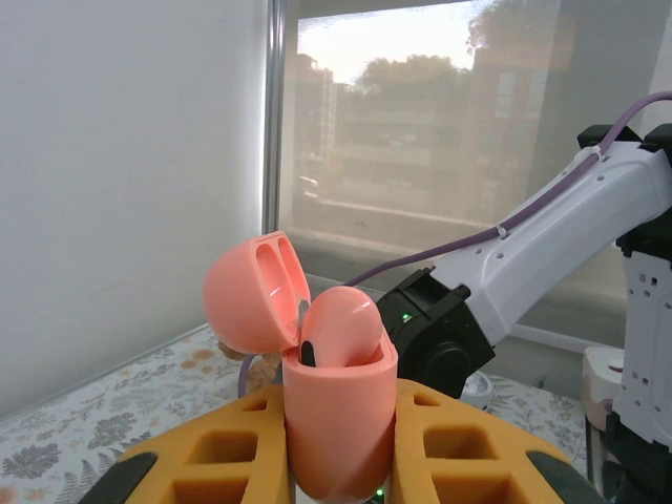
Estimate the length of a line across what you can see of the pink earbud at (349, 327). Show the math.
True size: about 1.5 cm
Endpoints: (302, 327), (382, 327)
Apparent size = 382 - 302 = 80 px
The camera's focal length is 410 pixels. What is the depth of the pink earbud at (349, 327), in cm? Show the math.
Distance from the camera = focal length * true size / apparent size = 410 * 1.5 / 80 = 7.7 cm
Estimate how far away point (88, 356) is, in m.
0.72
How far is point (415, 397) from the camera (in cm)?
8.2
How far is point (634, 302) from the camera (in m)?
0.38
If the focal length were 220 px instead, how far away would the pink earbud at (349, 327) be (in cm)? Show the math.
Distance from the camera = focal length * true size / apparent size = 220 * 1.5 / 80 = 4.1 cm
